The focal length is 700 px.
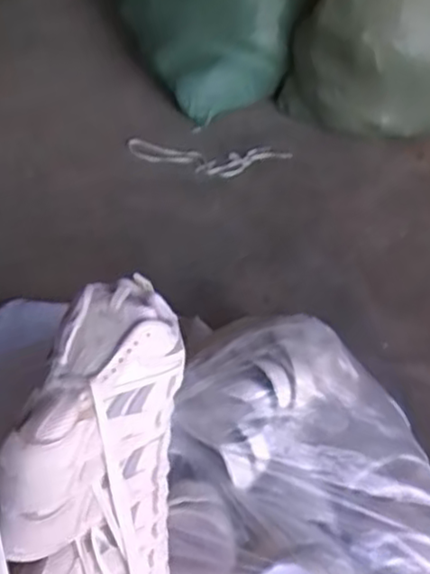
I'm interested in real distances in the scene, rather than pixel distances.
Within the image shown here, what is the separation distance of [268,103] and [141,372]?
1.175 m

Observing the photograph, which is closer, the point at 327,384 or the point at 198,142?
the point at 327,384

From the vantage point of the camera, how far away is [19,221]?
1279 millimetres

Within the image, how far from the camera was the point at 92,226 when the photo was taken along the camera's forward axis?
1318mm

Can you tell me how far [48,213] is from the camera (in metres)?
1.283

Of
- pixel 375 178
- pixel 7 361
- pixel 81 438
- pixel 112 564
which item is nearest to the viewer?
pixel 81 438

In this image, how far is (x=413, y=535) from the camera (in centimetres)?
81.4

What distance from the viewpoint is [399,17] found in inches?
55.69

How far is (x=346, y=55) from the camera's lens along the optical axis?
1.492 meters

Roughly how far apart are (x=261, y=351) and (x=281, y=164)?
2.541 feet

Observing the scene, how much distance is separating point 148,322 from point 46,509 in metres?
0.185

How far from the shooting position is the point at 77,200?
1.284 metres

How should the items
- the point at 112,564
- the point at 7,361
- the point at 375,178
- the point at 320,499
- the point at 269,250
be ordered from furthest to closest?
the point at 375,178 → the point at 269,250 → the point at 7,361 → the point at 320,499 → the point at 112,564

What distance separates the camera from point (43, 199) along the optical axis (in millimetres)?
1282

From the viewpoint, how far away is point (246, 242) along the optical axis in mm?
1459

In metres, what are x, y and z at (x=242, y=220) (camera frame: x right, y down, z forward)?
(0.060, -0.142, 1.492)

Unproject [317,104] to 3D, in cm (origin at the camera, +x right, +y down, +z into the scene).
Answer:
(24.3, -43.1, 162.4)

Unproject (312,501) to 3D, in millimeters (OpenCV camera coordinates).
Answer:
(109, 238, 808)

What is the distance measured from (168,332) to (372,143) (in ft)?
3.722

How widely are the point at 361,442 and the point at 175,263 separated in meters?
0.687

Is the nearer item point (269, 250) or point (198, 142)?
point (269, 250)

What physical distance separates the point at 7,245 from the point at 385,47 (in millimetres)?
881

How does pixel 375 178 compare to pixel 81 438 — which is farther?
pixel 375 178
